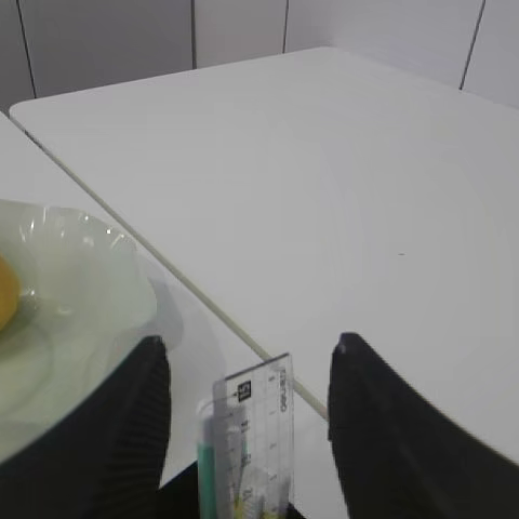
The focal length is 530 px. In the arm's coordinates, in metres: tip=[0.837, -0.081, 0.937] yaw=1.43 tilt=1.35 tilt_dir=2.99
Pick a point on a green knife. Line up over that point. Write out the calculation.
Green knife: at (210, 466)
Where the gripper would land: (232, 467)
Offset right in the picture ~ -0.006 m
Offset up in the picture ~ 0.002 m
Picture right, in the arm's axes = (cos(yaw), sin(yaw)) = (cos(1.43), sin(1.43)) = (0.140, 0.990)
Picture up, in the arm's axes = (-sin(yaw), cos(yaw)) = (-0.990, 0.140)
Move = offset right * picture right + offset up * picture up = -0.006 * (0.140, 0.990) + 0.002 * (-0.990, 0.140) = (-0.003, -0.006) m
New position = tip + move = (0.837, -0.081) + (-0.003, -0.006) = (0.834, -0.087) m
Length of the move = sqrt((-0.003)**2 + (-0.006)**2) = 0.007 m
Lined up already (within 0.02 m)? 0.007 < 0.02, so yes
